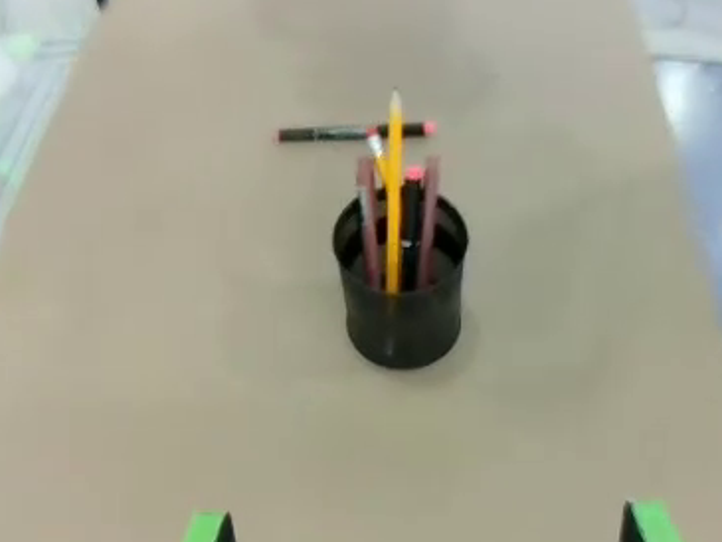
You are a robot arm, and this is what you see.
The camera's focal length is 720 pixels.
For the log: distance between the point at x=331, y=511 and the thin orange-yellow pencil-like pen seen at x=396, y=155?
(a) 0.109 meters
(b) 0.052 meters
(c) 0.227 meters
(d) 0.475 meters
c

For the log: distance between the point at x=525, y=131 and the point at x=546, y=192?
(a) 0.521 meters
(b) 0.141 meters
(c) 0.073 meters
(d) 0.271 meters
c

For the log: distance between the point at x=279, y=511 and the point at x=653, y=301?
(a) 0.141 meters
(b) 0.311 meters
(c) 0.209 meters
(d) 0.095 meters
b

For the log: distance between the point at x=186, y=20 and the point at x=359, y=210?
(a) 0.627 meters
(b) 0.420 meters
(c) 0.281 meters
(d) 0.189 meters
b

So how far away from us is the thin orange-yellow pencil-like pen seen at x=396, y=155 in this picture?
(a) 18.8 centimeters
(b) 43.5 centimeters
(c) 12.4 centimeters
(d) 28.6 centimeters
b

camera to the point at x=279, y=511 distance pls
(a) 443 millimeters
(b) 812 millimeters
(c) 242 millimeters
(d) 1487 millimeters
a

